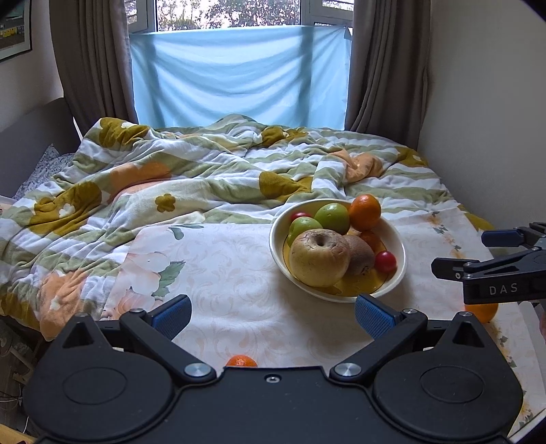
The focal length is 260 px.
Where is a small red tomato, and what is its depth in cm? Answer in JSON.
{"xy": [385, 262], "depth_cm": 31.9}
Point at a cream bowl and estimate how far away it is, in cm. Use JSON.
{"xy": [400, 246], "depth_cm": 33.8}
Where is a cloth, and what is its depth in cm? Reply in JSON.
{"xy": [238, 273], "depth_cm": 34.0}
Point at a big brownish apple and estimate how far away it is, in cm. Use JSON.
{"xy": [319, 257], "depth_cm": 26.5}
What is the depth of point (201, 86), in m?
1.253
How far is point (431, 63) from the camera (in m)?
0.903
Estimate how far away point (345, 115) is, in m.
1.347
